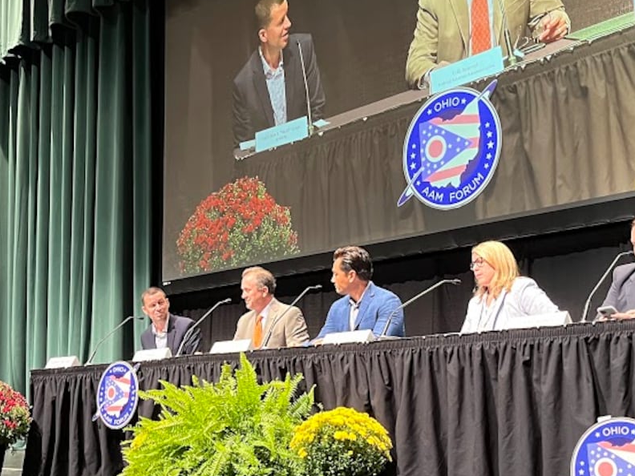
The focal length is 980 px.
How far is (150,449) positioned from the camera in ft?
12.3

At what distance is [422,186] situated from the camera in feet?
17.6

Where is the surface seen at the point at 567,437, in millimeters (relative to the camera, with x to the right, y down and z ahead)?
(797, 640, 3150)

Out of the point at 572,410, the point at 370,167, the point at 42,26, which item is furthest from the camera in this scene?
the point at 42,26

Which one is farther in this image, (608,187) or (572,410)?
(608,187)

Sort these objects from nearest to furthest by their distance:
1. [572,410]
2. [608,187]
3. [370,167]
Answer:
[572,410]
[608,187]
[370,167]

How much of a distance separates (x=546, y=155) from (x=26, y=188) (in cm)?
546

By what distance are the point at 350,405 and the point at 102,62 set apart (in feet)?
16.7

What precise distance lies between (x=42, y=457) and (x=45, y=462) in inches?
1.8

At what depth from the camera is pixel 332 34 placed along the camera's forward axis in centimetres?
599

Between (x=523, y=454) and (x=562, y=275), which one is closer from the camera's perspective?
(x=523, y=454)

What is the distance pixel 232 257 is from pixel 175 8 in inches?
82.7

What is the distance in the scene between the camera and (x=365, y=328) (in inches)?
179

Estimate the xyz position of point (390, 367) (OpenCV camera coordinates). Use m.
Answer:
(0.27, 0.49, 3.71)

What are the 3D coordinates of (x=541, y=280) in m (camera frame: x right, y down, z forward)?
(1.16, 0.22, 5.14)

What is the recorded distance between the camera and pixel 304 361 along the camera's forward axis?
13.2 ft

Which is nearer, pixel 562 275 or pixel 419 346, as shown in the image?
pixel 419 346

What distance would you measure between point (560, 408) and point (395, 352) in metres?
0.72

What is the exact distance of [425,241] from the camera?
5.32m

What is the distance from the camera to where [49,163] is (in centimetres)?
859

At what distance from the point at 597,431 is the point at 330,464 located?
979mm

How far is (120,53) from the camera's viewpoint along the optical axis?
308 inches

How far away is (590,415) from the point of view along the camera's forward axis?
3.09m
